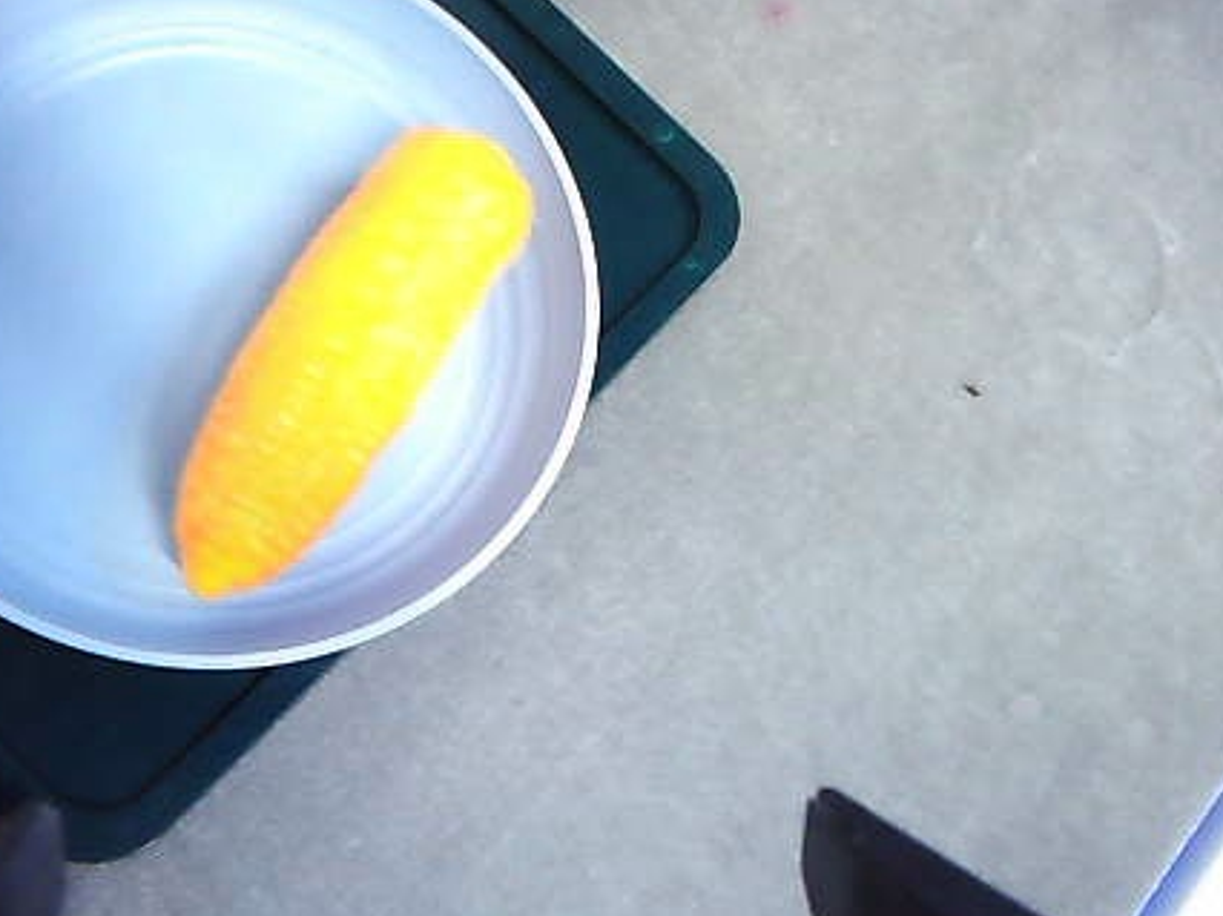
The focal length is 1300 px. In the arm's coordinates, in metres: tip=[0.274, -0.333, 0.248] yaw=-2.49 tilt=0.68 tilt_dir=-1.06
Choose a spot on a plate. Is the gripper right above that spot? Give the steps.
Plate: at (41, 202)
Where the gripper would land: (345, 900)
Offset right in the picture ≈ -0.088 m
Offset up in the picture ≈ 0.184 m
Picture right, in the arm's axes = (cos(yaw), sin(yaw)) = (cos(-2.49), sin(-2.49)) = (-0.795, -0.606)
Picture up, in the arm's axes = (-sin(yaw), cos(yaw)) = (0.606, -0.795)
Move = offset right × picture right + offset up × picture up = -0.088 × (-0.795, -0.606) + 0.184 × (0.606, -0.795) = (0.181, -0.093) m
Target = tip + move = (0.274, -0.333) + (0.181, -0.093) = (0.455, -0.426) m
Distance to move = √(0.181² + (-0.093)²) = 0.203 m
Lined up (within 0.02 m)? 0.203 ≥ 0.02, so no
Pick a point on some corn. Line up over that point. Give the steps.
Corn: at (354, 354)
Where the gripper would land: (345, 900)
Offset right in the picture ≈ -0.003 m
Offset up in the picture ≈ 0.125 m
Picture right, in the arm's axes = (cos(yaw), sin(yaw)) = (cos(-2.49), sin(-2.49)) = (-0.795, -0.606)
Picture up, in the arm's axes = (-sin(yaw), cos(yaw)) = (0.606, -0.795)
Move = offset right × picture right + offset up × picture up = -0.003 × (-0.795, -0.606) + 0.125 × (0.606, -0.795) = (0.078, -0.098) m
Target = tip + move = (0.274, -0.333) + (0.078, -0.098) = (0.352, -0.431) m
Distance to move = √(0.078² + (-0.098)²) = 0.125 m
Already lined up (within 0.02 m)? 0.125 ≥ 0.02, so no
